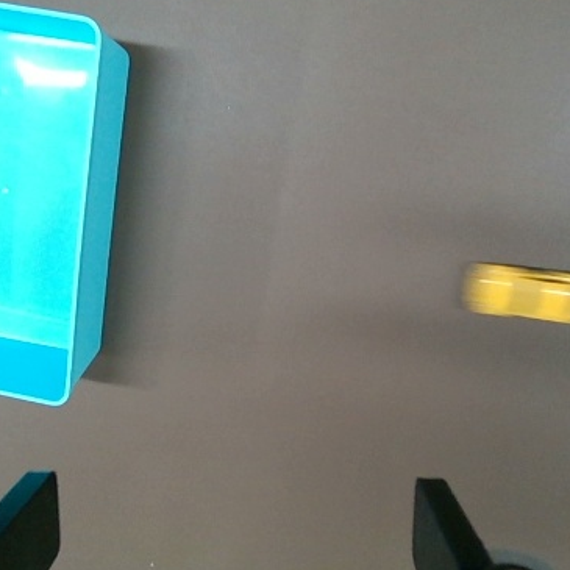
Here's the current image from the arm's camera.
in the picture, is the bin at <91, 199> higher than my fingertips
Yes

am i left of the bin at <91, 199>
No

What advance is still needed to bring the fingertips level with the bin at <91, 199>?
35.5 centimeters

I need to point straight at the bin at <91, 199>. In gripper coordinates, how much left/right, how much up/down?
14.5 centimeters left; 10.2 centimeters up

